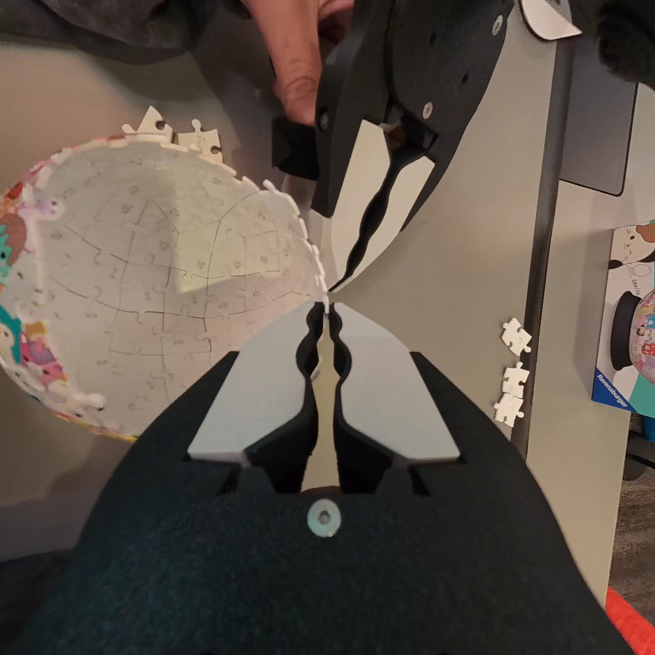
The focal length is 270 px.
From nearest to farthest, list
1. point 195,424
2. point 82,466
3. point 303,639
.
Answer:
1. point 303,639
2. point 195,424
3. point 82,466

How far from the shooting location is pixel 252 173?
0.199 meters

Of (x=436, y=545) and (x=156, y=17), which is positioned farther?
(x=156, y=17)

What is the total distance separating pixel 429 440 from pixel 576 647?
35 millimetres

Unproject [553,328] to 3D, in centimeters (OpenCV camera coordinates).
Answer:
(23.6, 0.1, 28.7)

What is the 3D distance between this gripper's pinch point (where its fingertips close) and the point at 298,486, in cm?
16.2

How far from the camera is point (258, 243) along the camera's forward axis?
157 millimetres

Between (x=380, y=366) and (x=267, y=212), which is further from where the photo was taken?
(x=267, y=212)

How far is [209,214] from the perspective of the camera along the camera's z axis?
146 mm

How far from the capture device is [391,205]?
15.3cm

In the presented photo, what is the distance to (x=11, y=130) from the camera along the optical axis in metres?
0.162

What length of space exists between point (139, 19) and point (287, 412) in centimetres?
21.9

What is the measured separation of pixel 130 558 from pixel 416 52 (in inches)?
6.47

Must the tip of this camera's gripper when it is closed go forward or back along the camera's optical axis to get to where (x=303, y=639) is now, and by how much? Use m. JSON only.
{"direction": "back", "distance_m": 0.106}

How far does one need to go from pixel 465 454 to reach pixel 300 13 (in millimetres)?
172

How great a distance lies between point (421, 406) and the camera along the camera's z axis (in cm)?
7.5

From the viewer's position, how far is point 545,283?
0.281 metres

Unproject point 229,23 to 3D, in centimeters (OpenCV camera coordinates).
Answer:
(-6.7, -20.8, 18.8)

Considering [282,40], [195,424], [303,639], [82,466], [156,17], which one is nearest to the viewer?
[303,639]

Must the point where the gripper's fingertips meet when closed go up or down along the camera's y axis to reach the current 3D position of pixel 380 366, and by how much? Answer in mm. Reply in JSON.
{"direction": "down", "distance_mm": 23}

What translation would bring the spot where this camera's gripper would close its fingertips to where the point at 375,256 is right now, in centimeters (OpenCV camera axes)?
(3.1, -3.4, 2.9)

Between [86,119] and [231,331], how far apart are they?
6.18 inches

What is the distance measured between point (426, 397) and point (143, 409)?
121 mm

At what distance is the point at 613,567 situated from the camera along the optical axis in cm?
137.3

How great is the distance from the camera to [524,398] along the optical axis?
283 mm

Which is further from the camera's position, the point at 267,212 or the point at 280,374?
the point at 267,212

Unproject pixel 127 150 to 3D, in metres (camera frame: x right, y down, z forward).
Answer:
(-0.073, -0.064, 0.100)
